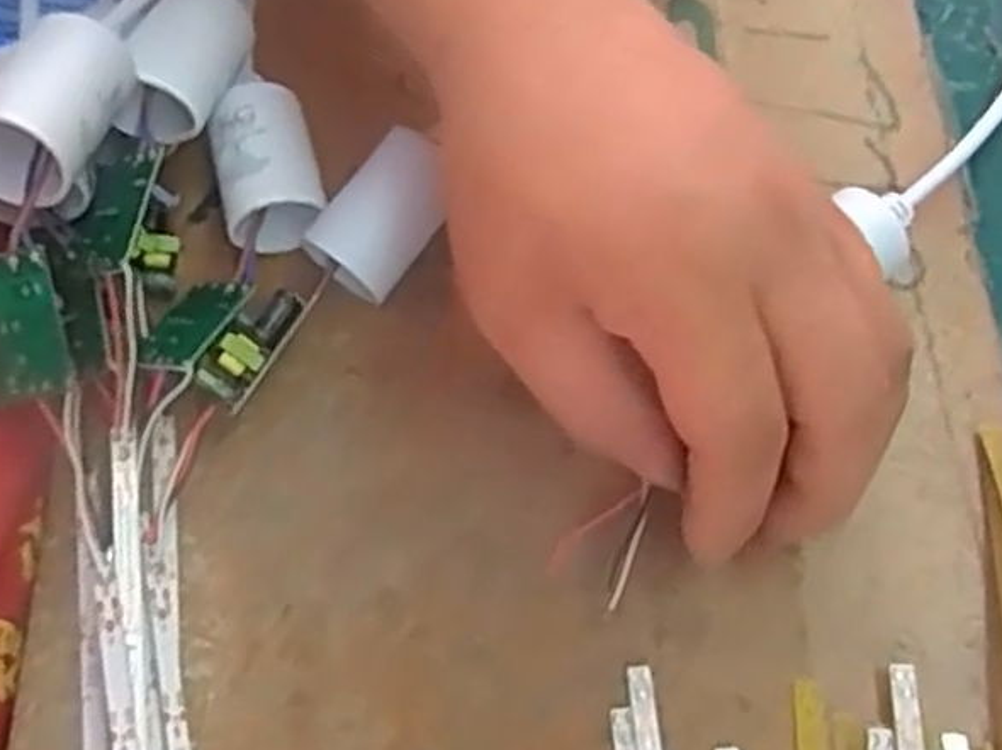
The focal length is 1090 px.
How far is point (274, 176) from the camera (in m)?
0.301
